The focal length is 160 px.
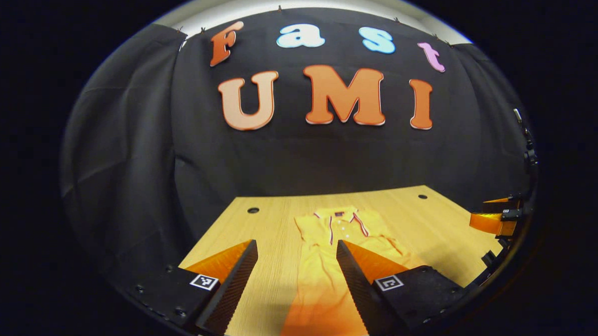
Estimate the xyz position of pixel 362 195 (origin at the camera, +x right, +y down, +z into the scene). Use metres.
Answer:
(0.325, 0.160, 0.762)

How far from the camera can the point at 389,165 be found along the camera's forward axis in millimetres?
767

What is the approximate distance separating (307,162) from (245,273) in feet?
2.268

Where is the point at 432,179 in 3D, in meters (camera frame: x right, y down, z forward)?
(0.780, 0.064, 0.690)

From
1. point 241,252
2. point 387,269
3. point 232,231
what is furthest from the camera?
point 232,231

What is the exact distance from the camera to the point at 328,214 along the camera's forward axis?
0.622 metres

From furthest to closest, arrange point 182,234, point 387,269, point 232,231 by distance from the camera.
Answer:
point 182,234, point 232,231, point 387,269

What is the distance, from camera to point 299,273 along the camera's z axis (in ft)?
1.063

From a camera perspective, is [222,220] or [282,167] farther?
[282,167]

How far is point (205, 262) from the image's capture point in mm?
90

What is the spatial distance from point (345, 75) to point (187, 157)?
93.0 cm

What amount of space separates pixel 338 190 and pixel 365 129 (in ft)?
1.262

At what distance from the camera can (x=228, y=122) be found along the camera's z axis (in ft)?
2.283

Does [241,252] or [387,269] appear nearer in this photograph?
[387,269]

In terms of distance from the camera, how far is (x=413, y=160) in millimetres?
713

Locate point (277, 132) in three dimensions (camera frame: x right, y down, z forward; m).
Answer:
(-0.100, -0.191, 0.722)

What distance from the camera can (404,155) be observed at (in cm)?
72.4

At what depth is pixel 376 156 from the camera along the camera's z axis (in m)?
0.757

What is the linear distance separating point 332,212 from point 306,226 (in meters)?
0.139

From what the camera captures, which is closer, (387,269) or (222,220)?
(387,269)

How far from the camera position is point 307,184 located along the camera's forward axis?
0.812m

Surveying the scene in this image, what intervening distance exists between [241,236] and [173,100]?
88.4cm

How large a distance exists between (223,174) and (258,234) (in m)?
0.434
